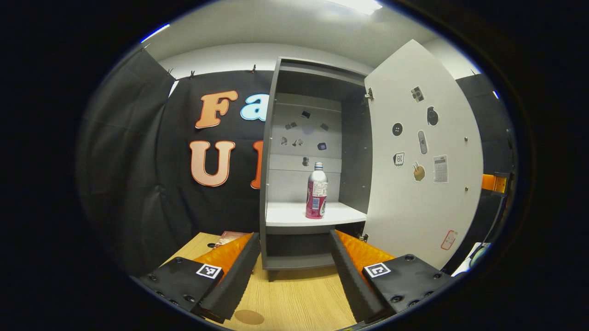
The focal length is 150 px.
1. depth of the spot at column 336, row 184 relative to the spot at column 323, row 244, how much more
15.5 cm
2. how far apart the spot at column 196, row 230 and the spot at column 336, row 184
96.2 cm
3. How much extra distance from the camera does the spot at column 196, row 230 have compared with the spot at column 343, row 205?
16.8 cm
4. How much distance lies between the spot at column 184, row 123 and the spot at column 199, row 162, point to point?
34.5 cm
5. How far away from the viewer does the spot at column 184, row 123 sit?
75.2 cm
6. Guess how far the spot at column 199, row 162 is from the lens.
76.7 cm
7. Let me check the distance from the spot at column 323, row 244 to the spot at column 203, row 94.
125.4 cm
8. Give me the range from the camera to the spot at column 203, row 94.
77.7 cm
